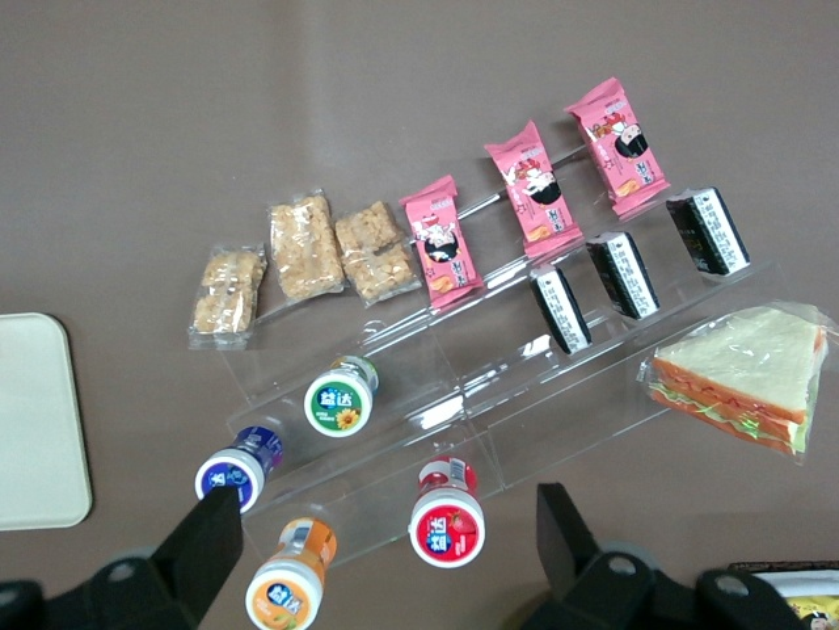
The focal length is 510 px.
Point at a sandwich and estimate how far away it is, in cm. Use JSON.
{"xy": [743, 373], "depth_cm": 35.6}
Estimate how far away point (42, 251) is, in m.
0.59
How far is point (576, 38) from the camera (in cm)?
53.9
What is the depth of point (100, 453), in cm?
61.6
